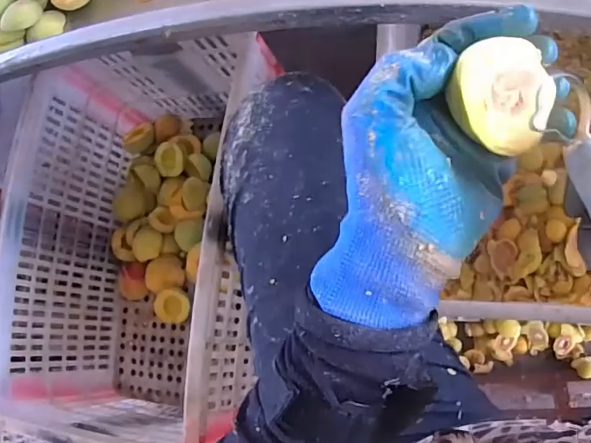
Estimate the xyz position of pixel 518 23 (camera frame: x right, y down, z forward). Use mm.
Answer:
(106, -105, 242)

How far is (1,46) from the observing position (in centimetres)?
55.0

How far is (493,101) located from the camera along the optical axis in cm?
23.9

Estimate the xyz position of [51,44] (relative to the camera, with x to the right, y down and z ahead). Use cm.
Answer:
(-26.1, -19.2, 49.8)

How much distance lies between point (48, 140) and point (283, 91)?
1.517 feet

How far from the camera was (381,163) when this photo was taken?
227 mm

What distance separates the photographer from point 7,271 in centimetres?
65.0

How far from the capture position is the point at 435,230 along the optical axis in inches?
9.39

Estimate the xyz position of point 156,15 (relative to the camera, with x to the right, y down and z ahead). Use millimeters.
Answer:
(-132, -189, 451)

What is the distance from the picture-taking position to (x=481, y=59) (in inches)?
9.30

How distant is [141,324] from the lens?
2.889ft

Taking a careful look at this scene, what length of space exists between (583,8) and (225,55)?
1.593ft

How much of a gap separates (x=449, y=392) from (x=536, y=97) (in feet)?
0.790

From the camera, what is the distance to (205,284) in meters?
0.537

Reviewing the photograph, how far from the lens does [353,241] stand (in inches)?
9.48

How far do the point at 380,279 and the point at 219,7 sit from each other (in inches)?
12.03
